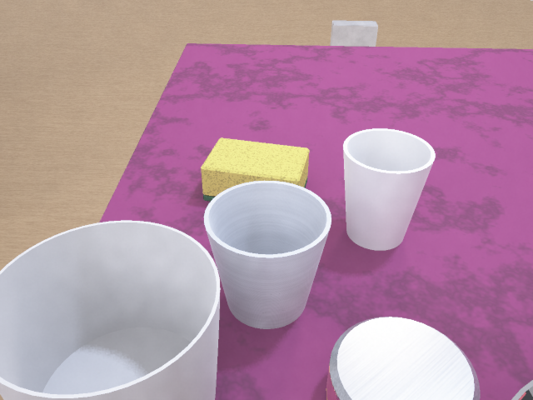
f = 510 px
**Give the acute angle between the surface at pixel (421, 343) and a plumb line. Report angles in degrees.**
90

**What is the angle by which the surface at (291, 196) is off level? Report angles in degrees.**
80

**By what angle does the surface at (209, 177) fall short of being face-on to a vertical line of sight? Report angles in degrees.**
90

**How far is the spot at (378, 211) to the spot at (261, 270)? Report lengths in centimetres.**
13

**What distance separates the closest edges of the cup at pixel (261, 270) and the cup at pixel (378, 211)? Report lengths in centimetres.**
5

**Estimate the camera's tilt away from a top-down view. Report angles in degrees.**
55

